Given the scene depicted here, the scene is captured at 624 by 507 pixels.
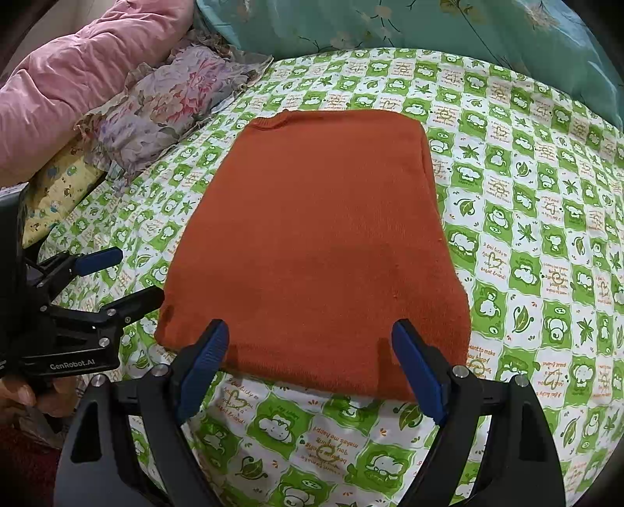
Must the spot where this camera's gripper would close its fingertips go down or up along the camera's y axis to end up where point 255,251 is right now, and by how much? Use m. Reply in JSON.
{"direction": "up", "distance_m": 0.040}

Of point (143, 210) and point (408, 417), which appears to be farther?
point (143, 210)

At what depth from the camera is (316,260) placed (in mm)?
161

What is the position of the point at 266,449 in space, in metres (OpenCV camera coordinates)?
(-0.032, 0.142, 0.130)

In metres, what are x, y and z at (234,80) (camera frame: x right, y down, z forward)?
(-0.165, -0.378, 0.393)

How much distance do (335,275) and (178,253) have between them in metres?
0.145

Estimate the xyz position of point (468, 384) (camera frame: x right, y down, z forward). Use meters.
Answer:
(0.054, 0.044, 0.060)

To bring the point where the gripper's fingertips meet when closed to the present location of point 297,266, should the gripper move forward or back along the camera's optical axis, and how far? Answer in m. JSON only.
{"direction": "forward", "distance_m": 0.033}

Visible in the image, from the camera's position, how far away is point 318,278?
6.09 inches

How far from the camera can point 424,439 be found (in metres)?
0.115

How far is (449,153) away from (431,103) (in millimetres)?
86

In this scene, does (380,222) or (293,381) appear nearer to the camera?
(293,381)

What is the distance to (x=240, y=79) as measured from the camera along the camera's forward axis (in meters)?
0.399

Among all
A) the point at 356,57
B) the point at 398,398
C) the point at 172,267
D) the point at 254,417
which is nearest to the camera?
the point at 398,398

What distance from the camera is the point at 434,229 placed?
14.7cm

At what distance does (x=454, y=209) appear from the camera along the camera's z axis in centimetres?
19.6

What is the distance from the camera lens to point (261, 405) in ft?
0.490

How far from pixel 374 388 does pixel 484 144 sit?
29.7 centimetres

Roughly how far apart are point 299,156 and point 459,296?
19.4cm

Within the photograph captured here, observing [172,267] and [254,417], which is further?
[172,267]

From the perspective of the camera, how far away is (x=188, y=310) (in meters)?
0.167

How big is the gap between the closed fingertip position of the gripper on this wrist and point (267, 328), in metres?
0.036

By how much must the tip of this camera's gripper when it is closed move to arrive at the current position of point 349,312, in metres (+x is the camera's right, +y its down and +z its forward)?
(0.022, -0.002, 0.011)

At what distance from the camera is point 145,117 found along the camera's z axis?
340 millimetres

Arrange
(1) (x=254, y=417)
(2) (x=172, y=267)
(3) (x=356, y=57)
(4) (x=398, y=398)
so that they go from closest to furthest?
(4) (x=398, y=398), (1) (x=254, y=417), (2) (x=172, y=267), (3) (x=356, y=57)

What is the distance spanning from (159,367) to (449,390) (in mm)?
103

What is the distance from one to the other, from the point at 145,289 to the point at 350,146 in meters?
0.219
